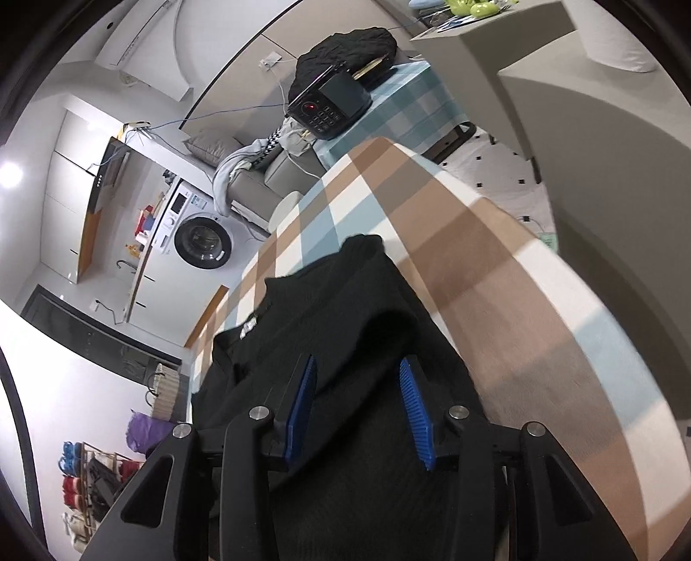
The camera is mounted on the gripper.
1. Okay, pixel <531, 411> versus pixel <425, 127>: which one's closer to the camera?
Pixel <531, 411> is in front.
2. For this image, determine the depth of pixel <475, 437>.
It's roughly 6.3 cm from the lens.
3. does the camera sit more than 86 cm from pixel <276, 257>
No
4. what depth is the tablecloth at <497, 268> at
I'd estimate 16.5 cm.
